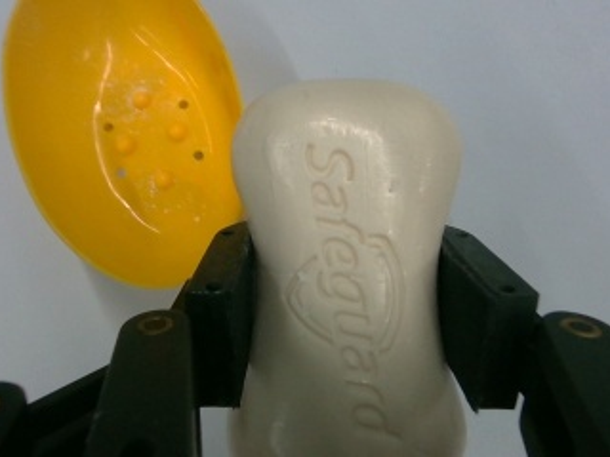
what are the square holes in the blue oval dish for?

the oval dish is actually yellow and its holes are round, probably there to let water drain.

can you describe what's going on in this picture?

a black gripper has its two jaws on either side of a pale bar of soap with "safeguard" pressed into it. a shiny yellow oval dish with small holes and bumps sits to the upper left. everything is over a plain, pale surface.

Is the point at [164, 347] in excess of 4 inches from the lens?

No

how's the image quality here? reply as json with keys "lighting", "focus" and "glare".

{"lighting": "somewhat dim and cool", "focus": "a bit soft but readable", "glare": "small highlights on shiny surfaces"}

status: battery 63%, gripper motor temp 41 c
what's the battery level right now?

the battery is at 63%.

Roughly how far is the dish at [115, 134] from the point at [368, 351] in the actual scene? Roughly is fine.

Around 5 inches, point to point.

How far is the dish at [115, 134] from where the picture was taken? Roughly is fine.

It's roughly 6 inches from the lens.

